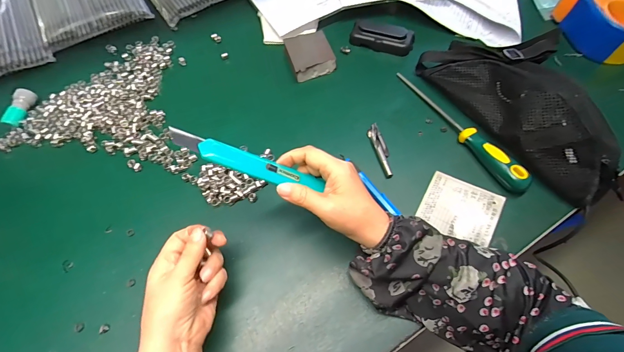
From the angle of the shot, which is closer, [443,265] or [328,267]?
[443,265]

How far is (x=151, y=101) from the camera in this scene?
494 millimetres

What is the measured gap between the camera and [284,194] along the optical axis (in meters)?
0.291

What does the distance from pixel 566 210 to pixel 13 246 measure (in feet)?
2.293

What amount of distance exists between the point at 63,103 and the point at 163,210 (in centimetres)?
26.9

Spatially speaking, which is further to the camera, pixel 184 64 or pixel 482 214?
pixel 184 64

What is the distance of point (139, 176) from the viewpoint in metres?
0.432

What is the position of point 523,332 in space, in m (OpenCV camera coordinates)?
(0.192, 0.142, 0.268)

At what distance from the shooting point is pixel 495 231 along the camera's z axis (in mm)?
361

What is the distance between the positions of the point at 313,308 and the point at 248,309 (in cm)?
7.2

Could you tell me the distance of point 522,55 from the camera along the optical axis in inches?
17.89

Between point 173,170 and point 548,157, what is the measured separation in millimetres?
493

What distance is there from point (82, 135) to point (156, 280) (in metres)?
0.308

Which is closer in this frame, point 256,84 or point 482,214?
point 482,214

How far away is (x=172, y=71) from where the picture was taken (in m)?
0.527

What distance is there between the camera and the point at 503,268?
284 millimetres

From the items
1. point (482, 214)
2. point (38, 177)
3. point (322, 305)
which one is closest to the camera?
point (322, 305)

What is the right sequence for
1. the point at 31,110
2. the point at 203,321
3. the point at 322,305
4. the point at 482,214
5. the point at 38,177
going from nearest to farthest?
the point at 203,321 → the point at 322,305 → the point at 482,214 → the point at 38,177 → the point at 31,110

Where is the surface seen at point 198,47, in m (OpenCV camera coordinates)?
(-0.201, -0.230, 0.555)

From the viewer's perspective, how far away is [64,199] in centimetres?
42.4

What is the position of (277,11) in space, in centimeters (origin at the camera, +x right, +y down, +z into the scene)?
(-6.3, -30.3, 56.7)

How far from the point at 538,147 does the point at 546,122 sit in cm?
3.2

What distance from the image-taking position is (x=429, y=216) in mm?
377
